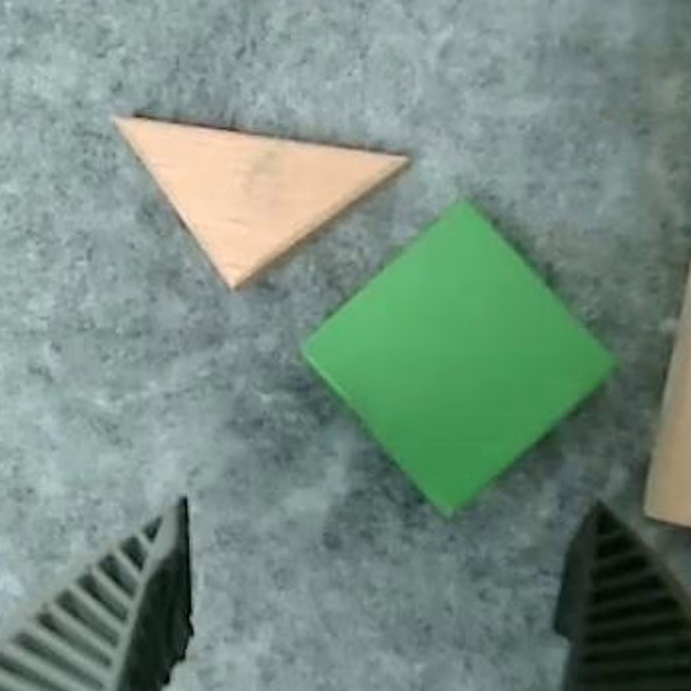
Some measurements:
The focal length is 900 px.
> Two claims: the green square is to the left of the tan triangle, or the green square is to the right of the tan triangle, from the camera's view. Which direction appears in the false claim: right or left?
left
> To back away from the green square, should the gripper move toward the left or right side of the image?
left
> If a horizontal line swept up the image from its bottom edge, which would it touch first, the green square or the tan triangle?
the green square
